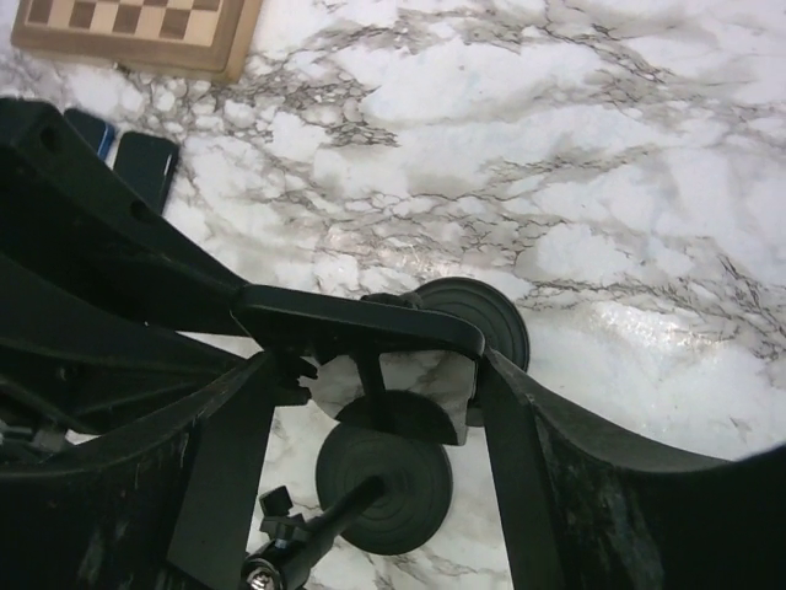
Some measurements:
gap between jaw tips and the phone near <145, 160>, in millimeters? 435 mm
